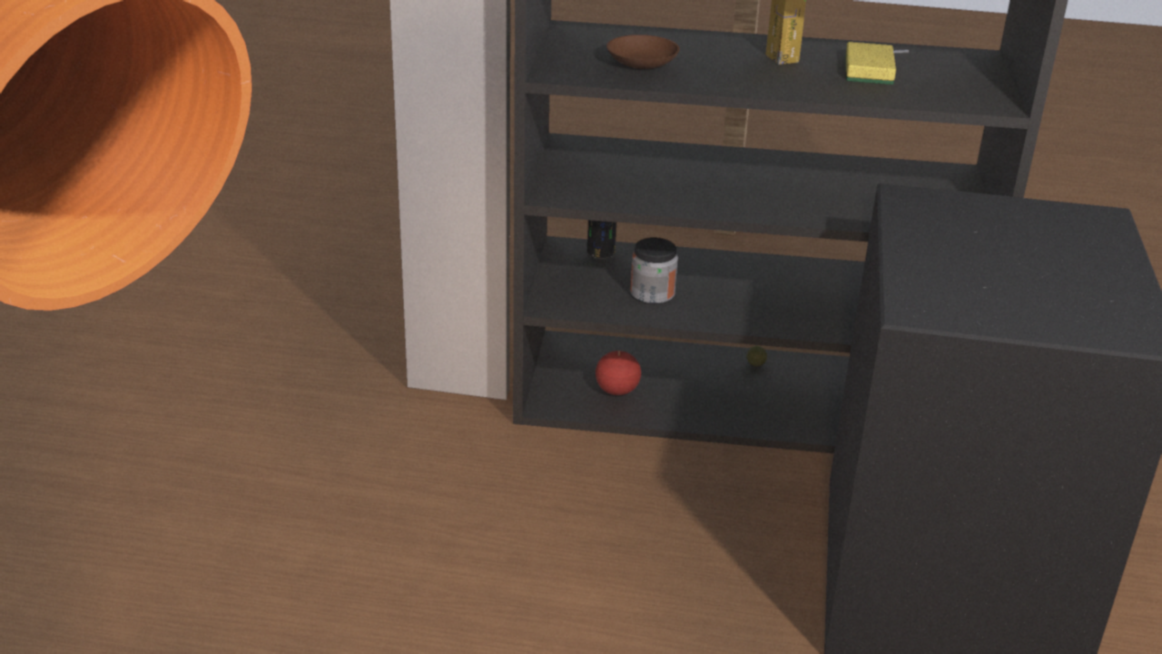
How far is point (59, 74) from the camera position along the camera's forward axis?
0.328m

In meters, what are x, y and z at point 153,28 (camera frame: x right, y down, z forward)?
(-0.099, -0.069, 0.310)

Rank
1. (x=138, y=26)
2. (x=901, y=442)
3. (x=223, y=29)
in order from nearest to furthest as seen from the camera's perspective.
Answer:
(x=223, y=29) → (x=138, y=26) → (x=901, y=442)

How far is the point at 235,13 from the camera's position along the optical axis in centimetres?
425.8

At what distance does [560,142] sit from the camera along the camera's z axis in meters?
2.392

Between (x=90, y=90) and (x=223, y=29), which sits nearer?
(x=223, y=29)

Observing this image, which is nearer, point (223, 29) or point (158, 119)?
point (223, 29)

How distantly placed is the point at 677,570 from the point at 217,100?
1.838 meters

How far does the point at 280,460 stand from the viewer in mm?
2290

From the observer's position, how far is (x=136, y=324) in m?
2.650

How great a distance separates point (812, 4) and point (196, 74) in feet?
14.456

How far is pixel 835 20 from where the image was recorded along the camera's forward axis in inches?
172.27

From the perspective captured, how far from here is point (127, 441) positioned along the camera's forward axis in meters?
2.323

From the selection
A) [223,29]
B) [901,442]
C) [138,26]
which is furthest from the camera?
[901,442]

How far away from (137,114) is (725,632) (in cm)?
175.3

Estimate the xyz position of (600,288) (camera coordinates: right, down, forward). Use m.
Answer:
(0.035, -0.069, 2.372)

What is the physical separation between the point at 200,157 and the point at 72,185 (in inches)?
1.26

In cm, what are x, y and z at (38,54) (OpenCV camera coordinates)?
(-13.4, -6.7, 32.9)

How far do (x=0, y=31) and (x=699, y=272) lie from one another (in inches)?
86.87

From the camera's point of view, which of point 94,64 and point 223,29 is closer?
point 223,29

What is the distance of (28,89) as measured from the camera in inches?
12.97

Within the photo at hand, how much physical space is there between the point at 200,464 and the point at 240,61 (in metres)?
2.076

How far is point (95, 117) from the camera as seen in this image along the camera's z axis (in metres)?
0.325
